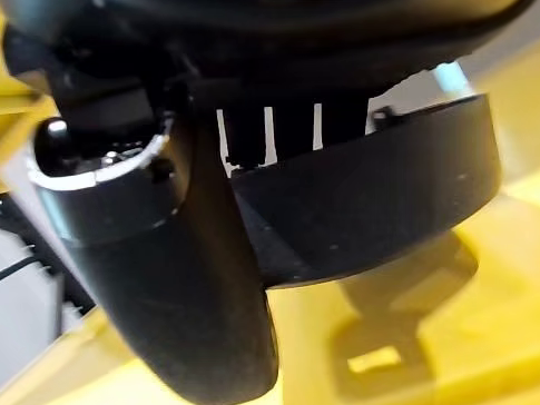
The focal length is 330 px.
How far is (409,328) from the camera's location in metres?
0.125

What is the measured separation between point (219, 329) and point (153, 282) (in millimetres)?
18

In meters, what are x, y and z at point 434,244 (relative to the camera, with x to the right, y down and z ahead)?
(0.077, 0.019, 0.161)

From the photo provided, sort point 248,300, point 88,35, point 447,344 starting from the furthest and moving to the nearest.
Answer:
point 447,344 → point 248,300 → point 88,35

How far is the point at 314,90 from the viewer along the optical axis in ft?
0.217

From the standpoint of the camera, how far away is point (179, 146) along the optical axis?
5.4 cm

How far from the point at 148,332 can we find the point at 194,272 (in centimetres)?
1.7

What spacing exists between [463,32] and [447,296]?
101 mm

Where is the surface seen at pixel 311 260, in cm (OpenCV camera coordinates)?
(1.0, 1.4, 7.9)

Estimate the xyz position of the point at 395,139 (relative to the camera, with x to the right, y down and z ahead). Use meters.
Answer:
(0.029, -0.015, 0.079)

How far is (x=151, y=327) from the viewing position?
2.58 inches

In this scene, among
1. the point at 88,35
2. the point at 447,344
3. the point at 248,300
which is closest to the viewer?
the point at 88,35

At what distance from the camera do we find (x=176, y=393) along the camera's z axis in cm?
7.8

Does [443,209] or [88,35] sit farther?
[443,209]

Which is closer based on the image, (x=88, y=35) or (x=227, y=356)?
(x=88, y=35)

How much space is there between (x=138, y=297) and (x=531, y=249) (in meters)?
0.134

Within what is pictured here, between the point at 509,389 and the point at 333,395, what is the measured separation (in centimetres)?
5.2

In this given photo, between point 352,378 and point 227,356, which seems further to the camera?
point 352,378

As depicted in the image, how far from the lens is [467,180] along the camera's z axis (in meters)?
0.088

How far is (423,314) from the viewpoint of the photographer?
0.418ft

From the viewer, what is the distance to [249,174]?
7.5cm

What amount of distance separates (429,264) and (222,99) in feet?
0.415

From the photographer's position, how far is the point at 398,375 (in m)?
0.111
